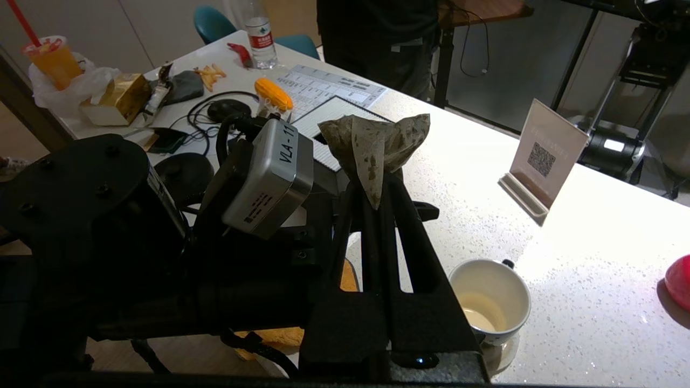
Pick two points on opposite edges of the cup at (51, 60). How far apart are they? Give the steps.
Real size ≈ 8.4 cm
Edge pixels: (41, 71), (68, 45)
Size in the image = √((68 − 41)² + (71 − 45)²) = 37 px
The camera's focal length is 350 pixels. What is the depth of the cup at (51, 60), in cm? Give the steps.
Distance from the camera = focal length × real size ÷ size in the image = 350 × 8.4 ÷ 37 = 79.5 cm
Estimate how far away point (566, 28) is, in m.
1.426
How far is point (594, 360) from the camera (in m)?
0.414
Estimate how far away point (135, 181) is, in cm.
15.5
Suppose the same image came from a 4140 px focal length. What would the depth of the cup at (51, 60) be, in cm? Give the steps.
Distance from the camera = focal length × real size ÷ size in the image = 4140 × 8.4 ÷ 37 = 939.9 cm
